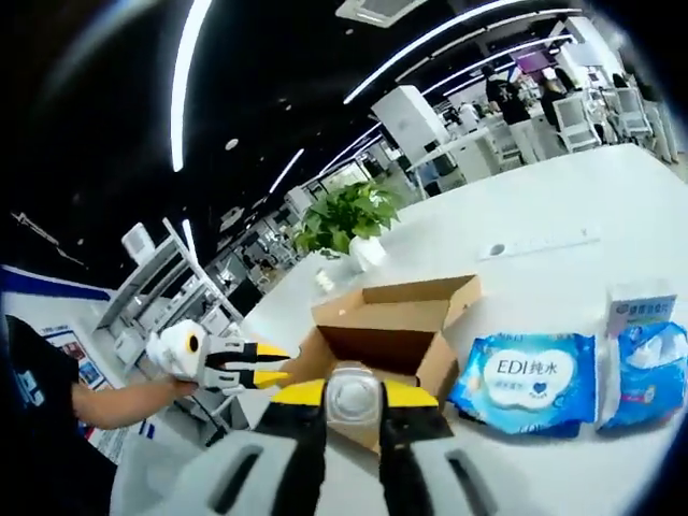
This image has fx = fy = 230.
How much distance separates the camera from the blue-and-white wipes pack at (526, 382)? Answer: 168 mm
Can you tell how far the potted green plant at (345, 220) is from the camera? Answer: 694 mm
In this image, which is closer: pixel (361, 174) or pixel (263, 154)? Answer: pixel (263, 154)
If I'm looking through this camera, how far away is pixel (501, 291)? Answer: 334 mm
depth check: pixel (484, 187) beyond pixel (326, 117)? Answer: no
